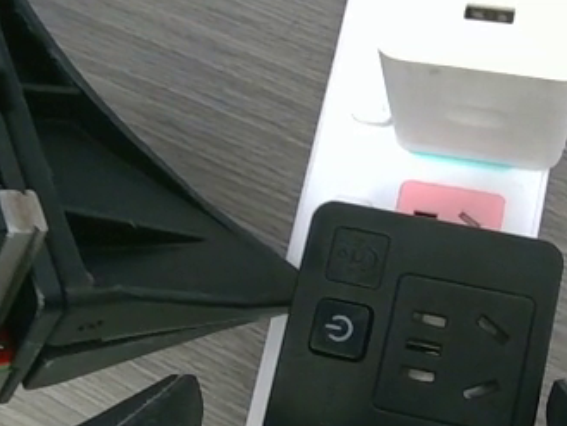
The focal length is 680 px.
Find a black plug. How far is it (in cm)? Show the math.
Pixel: (409, 369)
Endpoints: (289, 322), (541, 375)
Size in pixels = √((541 - 289)² + (375 - 322)²) = 258 px
Real size ≈ 5.6 cm
Distance from the camera = focal length × real size / size in pixels = 680 × 5.6 / 258 = 14.8 cm
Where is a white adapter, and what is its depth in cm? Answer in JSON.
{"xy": [486, 37], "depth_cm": 16.1}
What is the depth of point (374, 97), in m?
0.221
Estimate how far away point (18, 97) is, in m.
0.145
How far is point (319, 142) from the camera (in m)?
0.222
